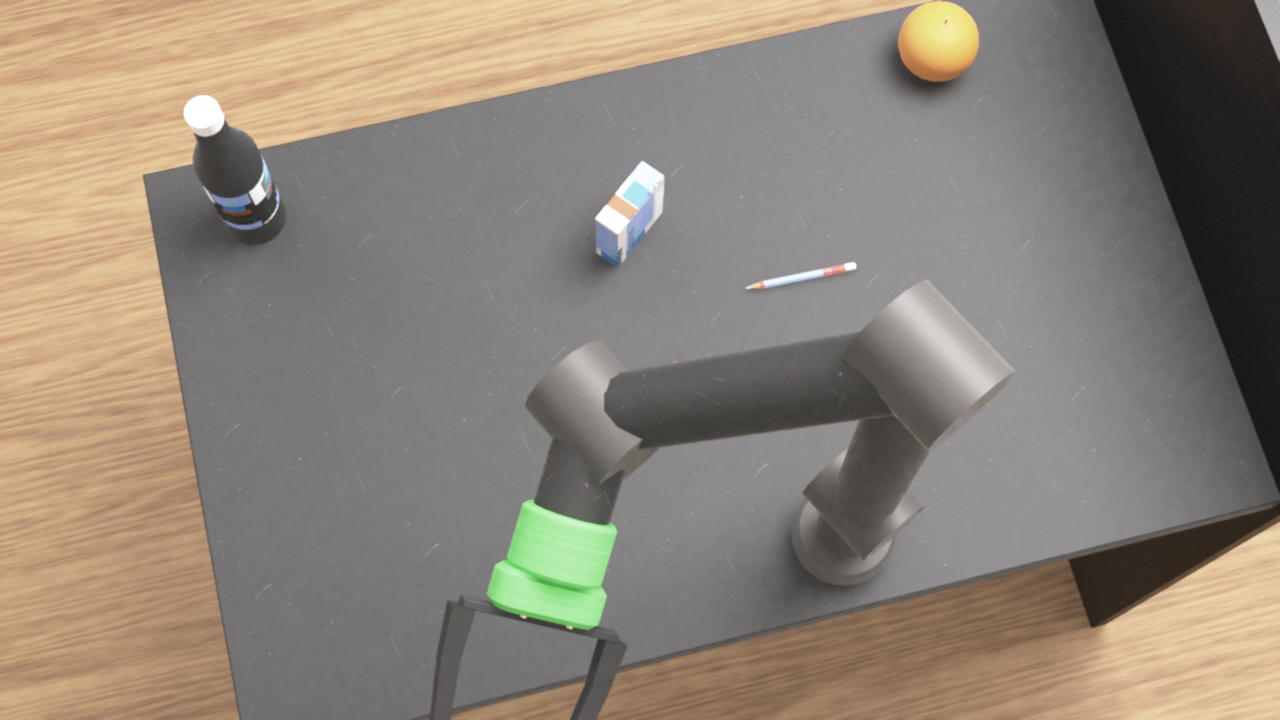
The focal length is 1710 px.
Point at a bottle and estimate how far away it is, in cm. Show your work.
Position in the image: (234, 175)
Opposite edges: (203, 185), (259, 154)
Apparent span = sqrt((259 - 203)^2 + (185 - 154)^2) = 64 px
Physical span ≈ 5.7 cm
Distance from the camera = focal length * physical span / apparent span = 1710 * 5.7 / 64 = 152.3 cm
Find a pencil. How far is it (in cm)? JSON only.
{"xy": [803, 276], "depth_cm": 166.1}
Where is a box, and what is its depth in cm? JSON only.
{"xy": [629, 214], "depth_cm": 159.0}
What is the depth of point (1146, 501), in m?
1.603
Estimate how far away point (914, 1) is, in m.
2.542
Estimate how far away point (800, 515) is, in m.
1.559
